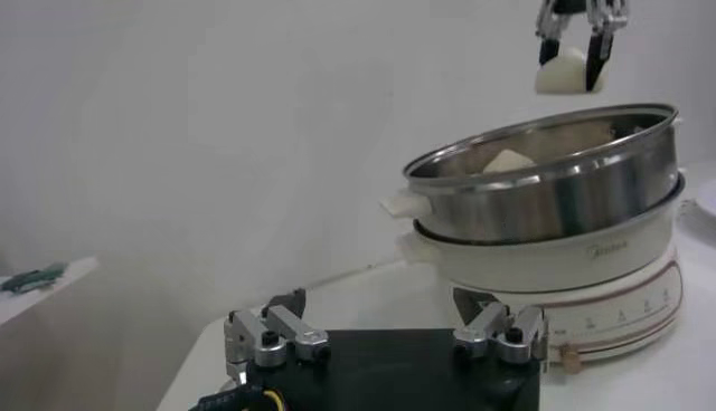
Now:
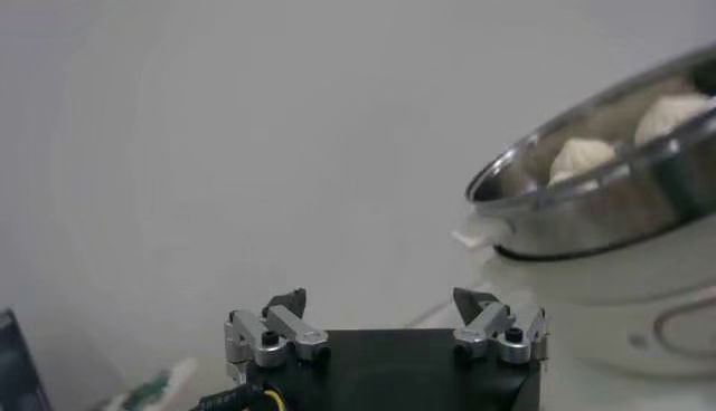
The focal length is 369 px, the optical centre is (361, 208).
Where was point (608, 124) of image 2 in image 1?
[540, 146]
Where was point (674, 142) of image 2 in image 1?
[577, 165]
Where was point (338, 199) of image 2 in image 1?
[286, 145]
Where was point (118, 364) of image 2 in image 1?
[4, 250]
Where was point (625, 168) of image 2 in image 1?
[537, 176]
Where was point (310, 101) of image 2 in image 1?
[285, 39]
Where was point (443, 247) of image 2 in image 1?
[372, 219]
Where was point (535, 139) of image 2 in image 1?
[479, 141]
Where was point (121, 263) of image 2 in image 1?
[34, 144]
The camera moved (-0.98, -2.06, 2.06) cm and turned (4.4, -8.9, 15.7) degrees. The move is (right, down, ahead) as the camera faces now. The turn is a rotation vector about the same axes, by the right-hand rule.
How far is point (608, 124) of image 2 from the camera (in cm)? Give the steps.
In image 1: (540, 146)
Lens distortion: small
Without the rotation = (540, 146) rotated by (-4.4, 8.9, -15.7) degrees = (591, 113)
Disparity in x = 591 - 608 = -17 px
Pixels from centre = 591 - 361 = 230 px
Depth = (focal length · move right - pixels from centre · move ahead) / disparity = (369 · (-0.98) - 230 · 2.06) / (-17) = (-361.62 - 473.8) / (-17) = -835.42 / (-17) = 49.1 cm
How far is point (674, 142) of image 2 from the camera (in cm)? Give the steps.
In image 1: (577, 165)
Lens distortion: small
Without the rotation = (577, 165) rotated by (-4.4, 8.9, -15.7) degrees = (639, 120)
Disparity in x = 639 - 674 = -35 px
Pixels from centre = 639 - 361 = 278 px
Depth = (focal length · move right - pixels from centre · move ahead) / disparity = (369 · (-0.98) - 278 · 2.06) / (-35) = (-361.62 - 572.68) / (-35) = -934.3 / (-35) = 26.7 cm
